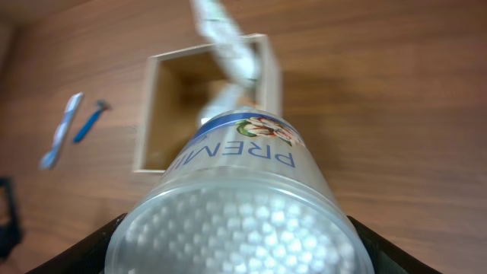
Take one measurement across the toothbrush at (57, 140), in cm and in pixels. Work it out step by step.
True span ~ 20.2 cm
Opposite edges: (44, 169), (80, 92)
Span in pixels = sqrt((80 - 44)**2 + (169 - 92)**2) = 85 px
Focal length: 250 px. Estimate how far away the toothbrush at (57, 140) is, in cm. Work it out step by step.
Depth = focal length * true span / span in pixels = 250 * 20.2 / 85 = 59.4 cm
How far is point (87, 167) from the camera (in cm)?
53.3
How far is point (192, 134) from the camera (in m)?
0.454
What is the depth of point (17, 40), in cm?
79.4
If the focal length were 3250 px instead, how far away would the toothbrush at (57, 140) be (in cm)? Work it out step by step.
Depth = focal length * true span / span in pixels = 3250 * 20.2 / 85 = 772.4 cm
